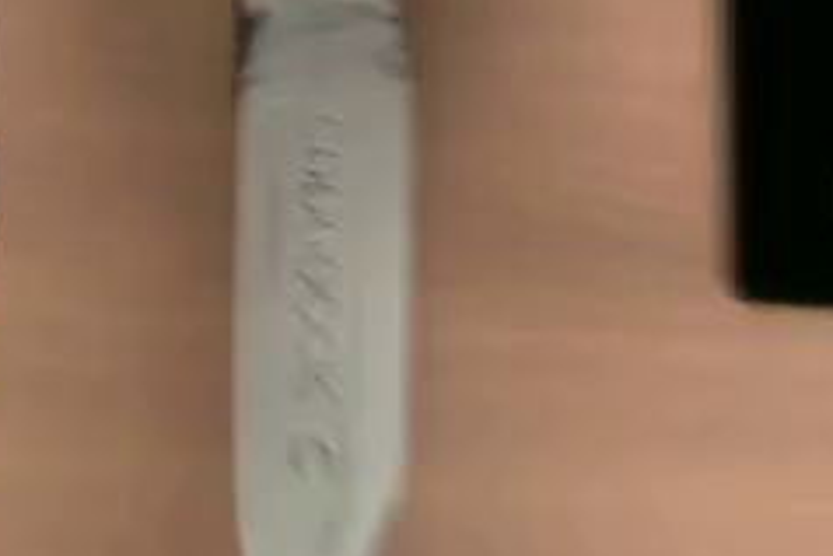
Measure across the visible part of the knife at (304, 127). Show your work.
Physical size ≈ 4.6 cm
Endpoints: (236, 127), (411, 127)
Apparent size = 411 − 236 = 175 px
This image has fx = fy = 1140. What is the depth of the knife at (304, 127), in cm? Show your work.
Depth = focal length × physical size / apparent size = 1140 × 4.6 / 175 = 30.0 cm
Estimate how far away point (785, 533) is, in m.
0.283
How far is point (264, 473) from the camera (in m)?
0.275
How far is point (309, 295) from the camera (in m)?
0.283
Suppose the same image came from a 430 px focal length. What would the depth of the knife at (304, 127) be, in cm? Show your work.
Depth = focal length × physical size / apparent size = 430 × 4.6 / 175 = 11.3 cm
